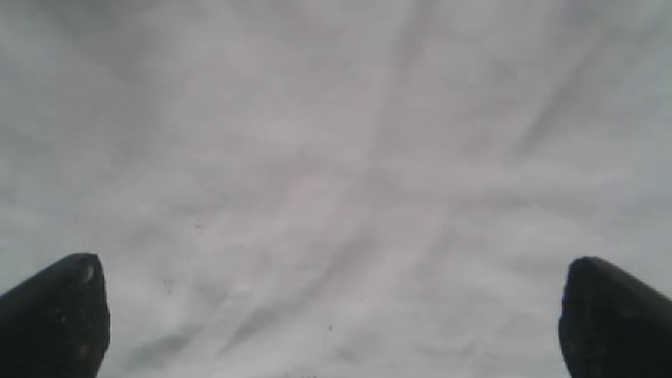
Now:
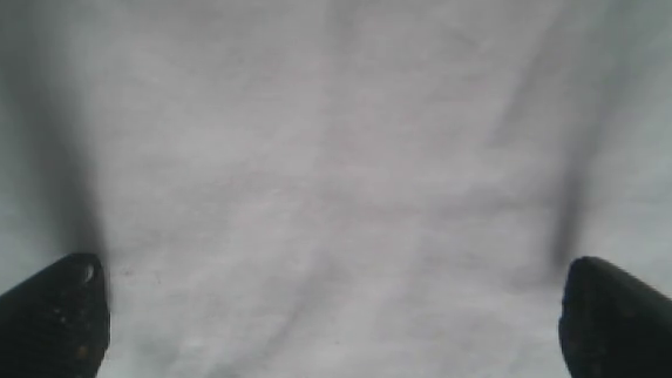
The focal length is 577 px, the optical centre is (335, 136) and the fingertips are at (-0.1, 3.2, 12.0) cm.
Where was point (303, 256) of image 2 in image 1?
[342, 227]
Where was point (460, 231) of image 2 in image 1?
[477, 220]
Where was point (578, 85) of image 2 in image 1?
[594, 112]
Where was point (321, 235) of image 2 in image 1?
[359, 211]
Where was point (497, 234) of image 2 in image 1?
[510, 225]
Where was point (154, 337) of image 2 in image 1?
[211, 280]
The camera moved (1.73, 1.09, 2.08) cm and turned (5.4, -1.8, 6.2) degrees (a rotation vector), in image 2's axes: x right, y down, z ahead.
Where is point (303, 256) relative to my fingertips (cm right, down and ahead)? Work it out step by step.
Match in image 1: (342, 227)
Lens distortion: small
Without the rotation = (342, 227) rotated by (-5.4, 1.8, -6.2) degrees = (373, 281)
Shift in x = 373 − 303 = 70 px
Pixels from centre = 373 − 335 = 38 px
Depth = (focal length × move right − pixels from centre × move ahead) / shift = (577 × 1.73 − 38 × 2.08) / 70 = (998.21 − 79.04) / 70 = 919.17 / 70 = 13.1 cm
Right of the camera = (x − centre x) × depth / focal length = (303 − 335) × 13.1 / 577 = -0.7 cm
Down from the camera = (y − centre y) × depth / focal length = (256 − 136) × 13.1 / 577 = 2.7 cm
From the fingertips = (right, down, depth) − fingertips = (-0.7, 2.7, 13.1) − (-0.1, 3.2, 12.0) = (-0.6, -0.5, 1.1) cm
Between the fingers? maybe
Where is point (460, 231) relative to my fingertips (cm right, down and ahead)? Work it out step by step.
Match in image 1: (477, 220)
Lens distortion: small
Without the rotation = (477, 220) rotated by (-5.4, 1.8, -6.2) degrees = (510, 260)
Shift in x = 510 − 460 = 50 px
Pixels from centre = 510 − 335 = 175 px
Depth = (focal length × move right − pixels from centre × move ahead) / shift = (577 × 1.73 − 175 × 2.08) / 50 = (998.21 − 364) / 50 = 634.21 / 50 = 12.7 cm
Right of the camera = (x − centre x) × depth / focal length = (460 − 335) × 12.7 / 577 = 2.8 cm
Down from the camera = (y − centre y) × depth / focal length = (231 − 136) × 12.7 / 577 = 2.1 cm
From the fingertips = (right, down, depth) − fingertips = (2.8, 2.1, 12.7) − (-0.1, 3.2, 12.0) = (2.9, -1.1, 0.7) cm
Between the fingers? maybe
